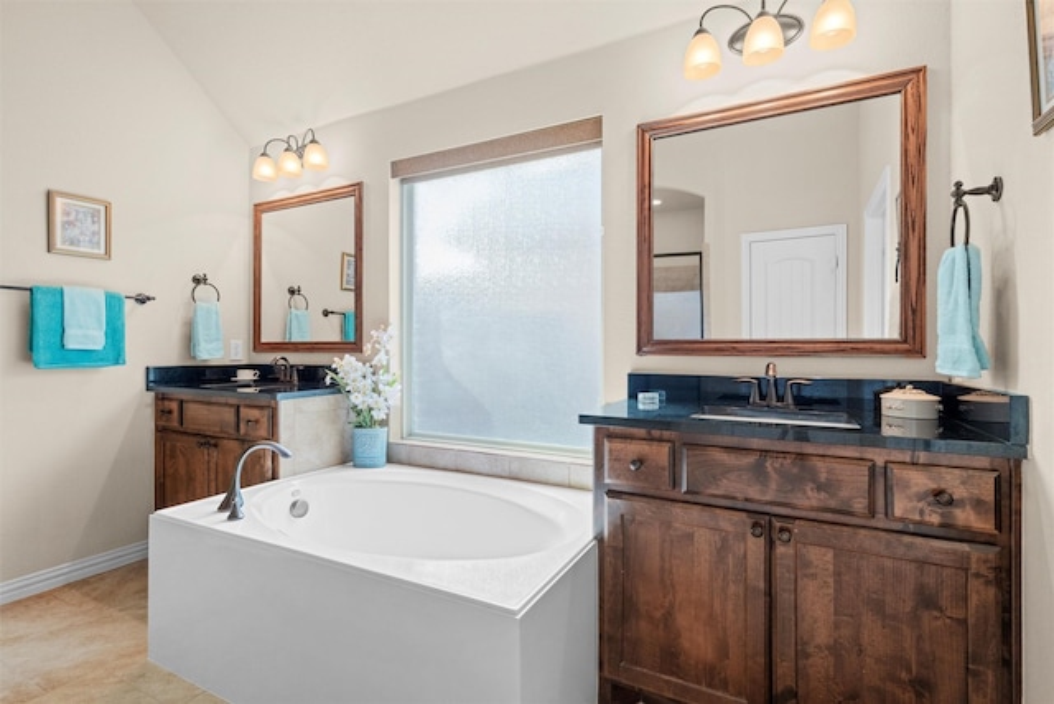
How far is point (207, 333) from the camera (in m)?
3.200
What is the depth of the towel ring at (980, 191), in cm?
142.5
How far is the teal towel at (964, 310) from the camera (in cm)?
144.5
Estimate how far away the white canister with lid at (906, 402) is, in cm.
158.0
